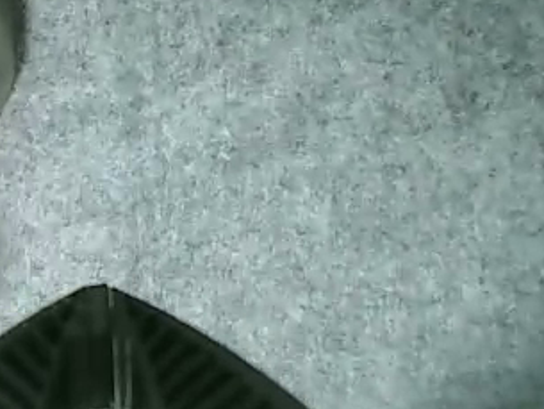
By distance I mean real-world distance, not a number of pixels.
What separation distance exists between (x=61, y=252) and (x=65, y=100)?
0.146ft

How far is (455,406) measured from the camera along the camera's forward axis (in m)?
0.24

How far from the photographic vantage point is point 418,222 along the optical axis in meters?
0.23

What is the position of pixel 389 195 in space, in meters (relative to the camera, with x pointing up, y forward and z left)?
(0.003, 0.225, -0.032)

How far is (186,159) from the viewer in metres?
0.22

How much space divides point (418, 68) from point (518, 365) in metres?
0.09

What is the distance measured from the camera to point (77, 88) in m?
0.21

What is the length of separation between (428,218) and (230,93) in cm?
6.4

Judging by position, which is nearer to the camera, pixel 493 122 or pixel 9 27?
pixel 9 27

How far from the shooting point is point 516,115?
0.727ft

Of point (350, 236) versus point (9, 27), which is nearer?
point (9, 27)

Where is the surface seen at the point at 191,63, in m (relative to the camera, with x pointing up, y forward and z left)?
(0.037, 0.210, 0.021)

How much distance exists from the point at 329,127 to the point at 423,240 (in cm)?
4.1

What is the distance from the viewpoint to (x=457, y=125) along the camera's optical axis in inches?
8.71

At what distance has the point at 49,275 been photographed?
0.23 metres

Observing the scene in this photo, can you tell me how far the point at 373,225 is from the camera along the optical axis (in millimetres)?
228

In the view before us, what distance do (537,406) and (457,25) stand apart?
11.0 centimetres

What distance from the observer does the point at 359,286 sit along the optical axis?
232mm

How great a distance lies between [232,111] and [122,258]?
0.05 meters

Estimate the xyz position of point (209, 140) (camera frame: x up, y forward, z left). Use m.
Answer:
(0.017, 0.217, 0.017)

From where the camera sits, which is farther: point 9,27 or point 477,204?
point 477,204
